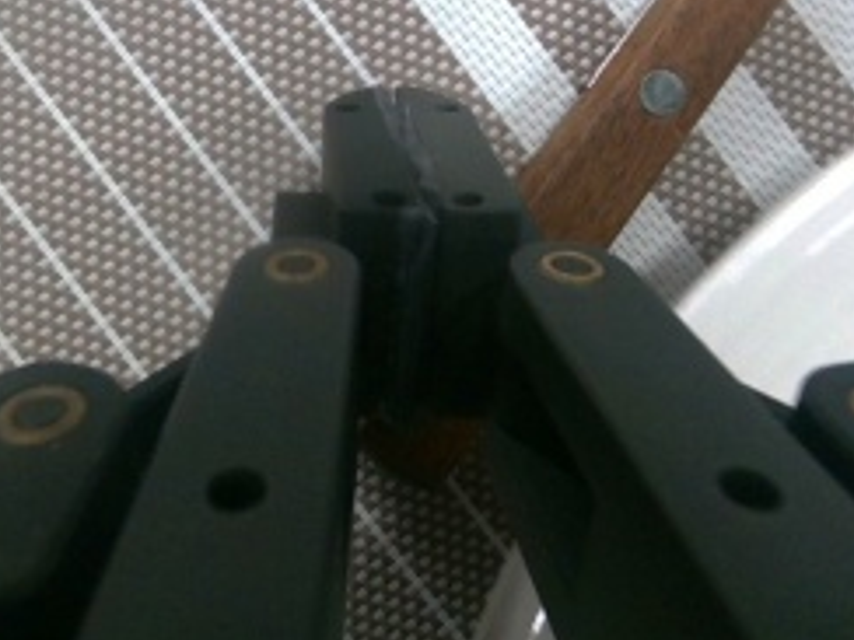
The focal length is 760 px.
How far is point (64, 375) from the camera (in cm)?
6.5
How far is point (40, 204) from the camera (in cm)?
10.4
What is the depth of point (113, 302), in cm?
10.5
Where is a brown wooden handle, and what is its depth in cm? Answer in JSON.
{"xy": [589, 176], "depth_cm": 9.4}
